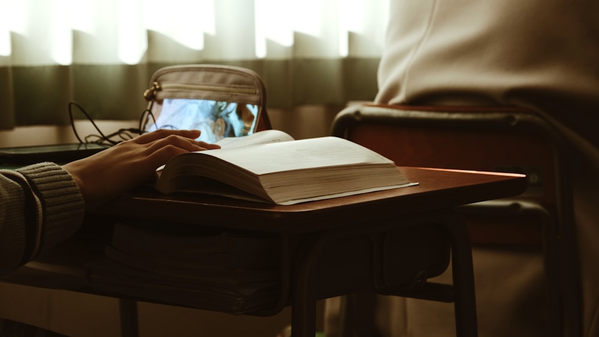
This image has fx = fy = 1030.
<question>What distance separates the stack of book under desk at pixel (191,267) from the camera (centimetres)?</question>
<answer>It's roughly 107.3 cm from the lens.</answer>
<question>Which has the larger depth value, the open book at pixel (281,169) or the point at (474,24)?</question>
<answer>The point at (474,24), I'd say.</answer>
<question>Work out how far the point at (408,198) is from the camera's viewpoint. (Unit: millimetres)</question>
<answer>Estimated at 1031 mm.</answer>
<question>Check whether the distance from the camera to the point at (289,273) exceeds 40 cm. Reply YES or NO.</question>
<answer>YES</answer>
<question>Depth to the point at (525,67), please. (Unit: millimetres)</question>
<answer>It's 1443 mm away.</answer>
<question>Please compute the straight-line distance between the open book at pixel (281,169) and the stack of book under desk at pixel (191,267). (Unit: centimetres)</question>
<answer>Around 15.2 cm.</answer>
